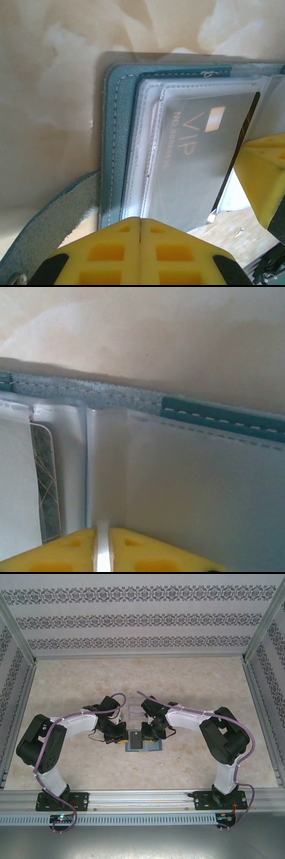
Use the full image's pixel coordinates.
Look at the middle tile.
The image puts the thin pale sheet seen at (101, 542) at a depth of 91 mm.
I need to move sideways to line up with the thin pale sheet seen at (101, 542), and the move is 1 mm left.
